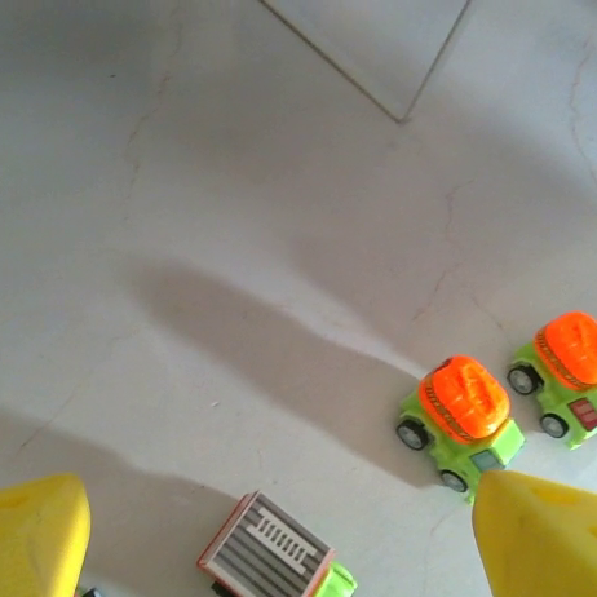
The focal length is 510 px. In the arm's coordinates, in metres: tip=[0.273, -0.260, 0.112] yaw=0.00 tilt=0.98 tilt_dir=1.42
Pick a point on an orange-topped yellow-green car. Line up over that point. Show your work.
Orange-topped yellow-green car: pixel (456, 414)
Where the gripper would land: (235, 532)
Error right in the picture: about 0.077 m
Error up in the picture: about 0.040 m
Picture right, in the arm's axes = (cos(yaw), sin(yaw)) = (cos(0.00), sin(0.00)) = (1.000, 0.000)
Picture up, in the arm's axes = (-sin(yaw), cos(yaw)) = (0.000, 1.000)
Move = error right * picture right + error up * picture up = 0.077 * (1.000, 0.000) + 0.040 * (0.000, 1.000) = (0.077, 0.040) m
Target = tip + move = (0.273, -0.260) + (0.077, 0.040) = (0.350, -0.220) m
Length of the move = sqrt(0.077^2 + 0.040^2) = 0.087 m
Lined up already (within 0.02 m)? 0.087 >= 0.02, so no
